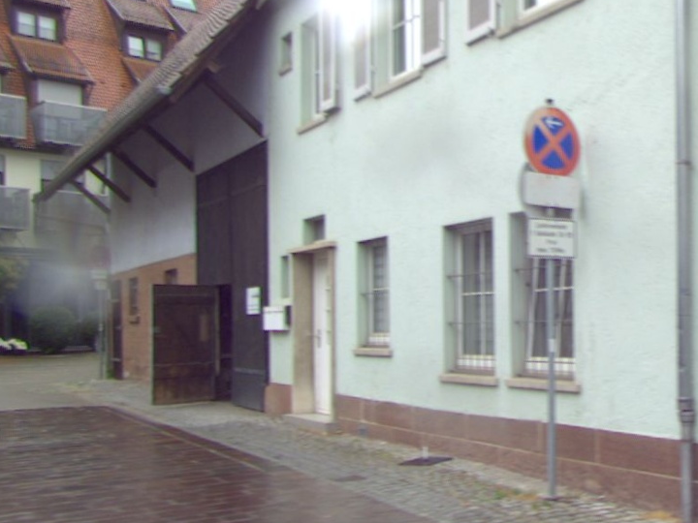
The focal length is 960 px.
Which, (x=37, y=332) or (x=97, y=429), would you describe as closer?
(x=97, y=429)

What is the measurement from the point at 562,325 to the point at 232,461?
3725 mm

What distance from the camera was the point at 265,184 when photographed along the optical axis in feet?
49.6

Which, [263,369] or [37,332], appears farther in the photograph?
[37,332]

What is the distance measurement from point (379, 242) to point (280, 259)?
9.45ft

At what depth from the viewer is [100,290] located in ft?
83.2

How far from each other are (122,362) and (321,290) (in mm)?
11814

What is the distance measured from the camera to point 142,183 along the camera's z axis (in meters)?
22.3

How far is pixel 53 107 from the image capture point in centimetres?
3423

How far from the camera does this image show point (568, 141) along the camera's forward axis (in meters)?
7.71

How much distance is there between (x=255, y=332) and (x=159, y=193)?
21.3ft

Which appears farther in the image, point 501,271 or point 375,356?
point 375,356

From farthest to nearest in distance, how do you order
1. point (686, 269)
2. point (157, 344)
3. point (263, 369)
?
1. point (157, 344)
2. point (263, 369)
3. point (686, 269)

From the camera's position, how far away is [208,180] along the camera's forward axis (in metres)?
17.8

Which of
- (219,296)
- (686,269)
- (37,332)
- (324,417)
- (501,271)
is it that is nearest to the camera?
(686,269)

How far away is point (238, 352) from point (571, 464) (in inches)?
355

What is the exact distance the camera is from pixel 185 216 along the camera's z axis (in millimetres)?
19134

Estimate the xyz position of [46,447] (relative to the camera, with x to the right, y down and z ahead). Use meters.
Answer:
(-3.41, 2.09, 12.01)

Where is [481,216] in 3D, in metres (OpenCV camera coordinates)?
(1.29, -0.43, 9.38)

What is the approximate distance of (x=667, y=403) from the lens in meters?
6.87

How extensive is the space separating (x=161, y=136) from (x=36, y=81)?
1882 centimetres

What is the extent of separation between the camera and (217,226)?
56.9 ft

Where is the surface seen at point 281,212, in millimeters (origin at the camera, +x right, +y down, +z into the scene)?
(-913, -666, 14395)
